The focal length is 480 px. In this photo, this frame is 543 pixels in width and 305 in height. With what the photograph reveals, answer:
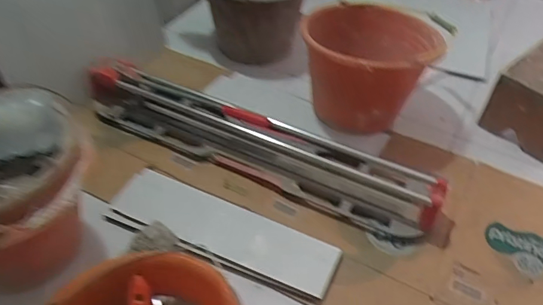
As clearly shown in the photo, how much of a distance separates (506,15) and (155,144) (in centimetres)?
116.0

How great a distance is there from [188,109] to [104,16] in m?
0.69

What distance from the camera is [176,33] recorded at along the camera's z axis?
1.28 meters

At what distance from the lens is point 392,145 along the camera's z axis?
3.281ft

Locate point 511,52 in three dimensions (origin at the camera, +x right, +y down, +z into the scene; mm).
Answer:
(743, -309, 1476)

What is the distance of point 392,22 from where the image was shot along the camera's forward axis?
1052 mm

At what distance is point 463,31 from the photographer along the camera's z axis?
1.42 m

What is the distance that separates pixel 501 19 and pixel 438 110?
566 mm

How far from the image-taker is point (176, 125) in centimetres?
100.6

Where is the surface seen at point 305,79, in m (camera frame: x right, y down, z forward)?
(0.083, -0.174, 1.142)

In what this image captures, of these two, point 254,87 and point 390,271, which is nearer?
point 390,271

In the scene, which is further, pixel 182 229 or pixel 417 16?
pixel 417 16

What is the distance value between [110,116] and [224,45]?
355 millimetres

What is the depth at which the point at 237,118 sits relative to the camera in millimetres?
952

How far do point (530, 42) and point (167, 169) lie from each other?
1222 millimetres

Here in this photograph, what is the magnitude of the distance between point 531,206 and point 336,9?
1.852ft

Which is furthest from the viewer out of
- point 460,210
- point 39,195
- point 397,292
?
point 460,210

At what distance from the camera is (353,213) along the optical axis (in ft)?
2.88

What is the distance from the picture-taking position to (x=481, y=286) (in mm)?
797

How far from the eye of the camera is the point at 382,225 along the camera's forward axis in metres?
0.87

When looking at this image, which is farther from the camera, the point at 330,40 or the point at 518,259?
the point at 330,40

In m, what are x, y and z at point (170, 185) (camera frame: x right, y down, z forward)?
(-0.191, 0.061, 0.896)

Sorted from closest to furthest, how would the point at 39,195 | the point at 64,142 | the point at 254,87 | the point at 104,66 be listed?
1. the point at 39,195
2. the point at 64,142
3. the point at 104,66
4. the point at 254,87
